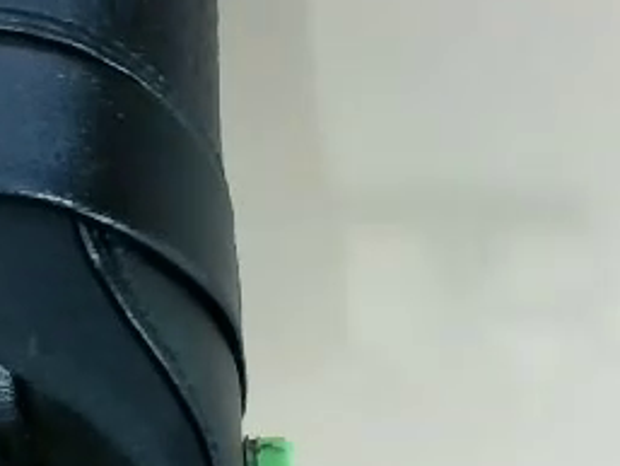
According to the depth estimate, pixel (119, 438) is 0.098 m from the camera.
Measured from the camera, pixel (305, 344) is 0.289 m away.
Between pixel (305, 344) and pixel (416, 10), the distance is 0.113 m.
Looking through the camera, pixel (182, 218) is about 0.113 m away.
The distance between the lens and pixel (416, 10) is 0.263 m.
